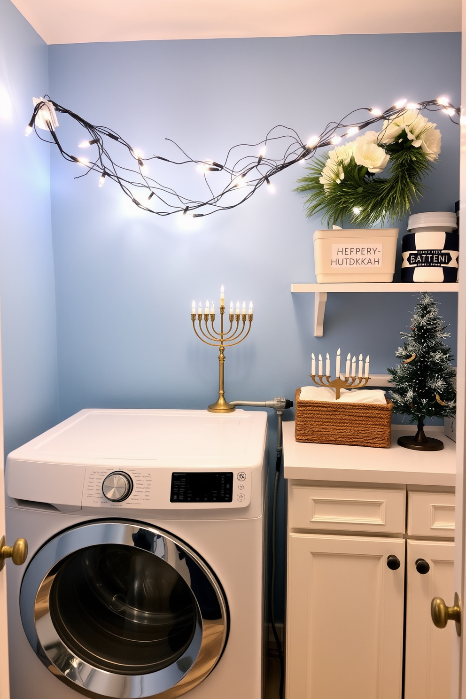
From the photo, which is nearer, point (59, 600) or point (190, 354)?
point (59, 600)

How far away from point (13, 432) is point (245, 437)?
32.3 inches

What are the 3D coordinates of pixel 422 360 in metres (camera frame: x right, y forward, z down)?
(0.62, 1.57, 0.03)

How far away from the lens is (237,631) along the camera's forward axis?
128 centimetres

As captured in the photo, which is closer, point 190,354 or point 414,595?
point 414,595

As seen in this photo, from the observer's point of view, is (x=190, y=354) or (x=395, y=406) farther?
(x=190, y=354)

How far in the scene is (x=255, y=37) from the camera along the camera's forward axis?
1.83 m

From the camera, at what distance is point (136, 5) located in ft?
5.48

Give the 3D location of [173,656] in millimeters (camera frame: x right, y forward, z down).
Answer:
(-165, 1327, 848)

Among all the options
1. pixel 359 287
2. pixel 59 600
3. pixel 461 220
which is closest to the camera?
pixel 461 220

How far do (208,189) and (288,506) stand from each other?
1.21 meters

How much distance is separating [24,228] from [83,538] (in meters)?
1.11

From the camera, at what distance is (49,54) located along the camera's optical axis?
74.8 inches

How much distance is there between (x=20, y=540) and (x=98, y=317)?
1.29 metres

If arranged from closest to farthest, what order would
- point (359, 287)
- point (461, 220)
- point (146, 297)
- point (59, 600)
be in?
point (461, 220) < point (59, 600) < point (359, 287) < point (146, 297)

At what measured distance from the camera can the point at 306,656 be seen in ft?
4.69

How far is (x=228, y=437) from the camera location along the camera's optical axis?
1.51 meters

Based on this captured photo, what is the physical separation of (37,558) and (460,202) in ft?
4.31

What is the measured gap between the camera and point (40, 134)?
186 cm

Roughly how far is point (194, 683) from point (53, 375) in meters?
1.22

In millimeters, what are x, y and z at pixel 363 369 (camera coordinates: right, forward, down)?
(512, 1883, 80)

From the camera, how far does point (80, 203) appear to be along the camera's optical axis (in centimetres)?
194

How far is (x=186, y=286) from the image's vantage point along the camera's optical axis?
1.93m
